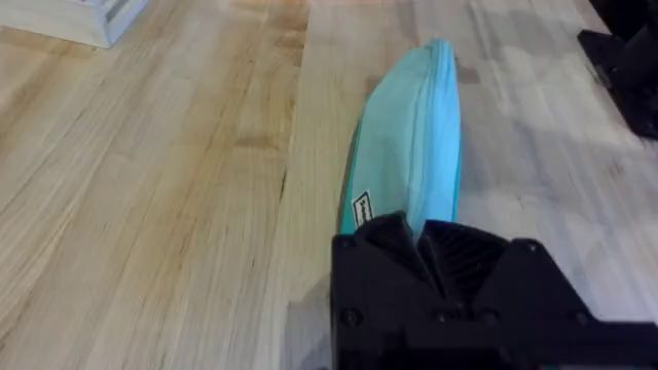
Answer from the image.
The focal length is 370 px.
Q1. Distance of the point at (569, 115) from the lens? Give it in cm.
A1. Close to 42.3 centimetres.

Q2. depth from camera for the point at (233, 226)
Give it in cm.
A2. Somewhere near 27.3 centimetres.

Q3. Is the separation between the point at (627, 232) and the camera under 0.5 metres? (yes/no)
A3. yes

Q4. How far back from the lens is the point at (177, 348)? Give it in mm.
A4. The depth is 221 millimetres.

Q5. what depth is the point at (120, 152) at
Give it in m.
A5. Roughly 0.292 metres from the viewpoint.

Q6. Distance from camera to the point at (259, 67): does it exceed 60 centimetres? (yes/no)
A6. no

